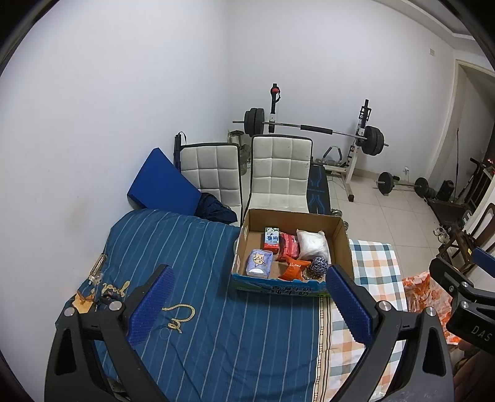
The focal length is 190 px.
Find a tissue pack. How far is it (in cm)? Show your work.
Pixel: (259, 263)
Opposite edges: (247, 261), (271, 266)
Size in pixels = √((271 − 247)² + (266 − 261)²) = 25 px
True size ≈ 7.3 cm
Distance = focal length × true size / size in pixels = 190 × 7.3 / 25 = 55.5 cm
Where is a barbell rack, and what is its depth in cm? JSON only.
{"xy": [356, 145], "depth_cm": 170.5}
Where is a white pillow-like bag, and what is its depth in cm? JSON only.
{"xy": [313, 244], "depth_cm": 55.5}
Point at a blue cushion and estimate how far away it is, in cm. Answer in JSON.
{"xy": [161, 182], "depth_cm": 84.7}
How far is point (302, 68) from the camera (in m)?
1.496
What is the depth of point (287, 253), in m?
0.578
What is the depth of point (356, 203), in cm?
183.3
